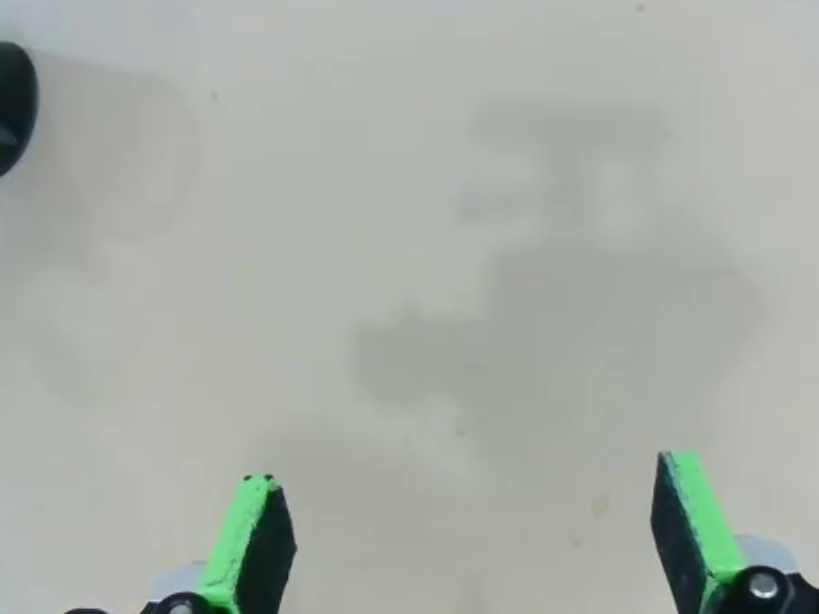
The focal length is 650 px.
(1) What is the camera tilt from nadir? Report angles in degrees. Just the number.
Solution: 12
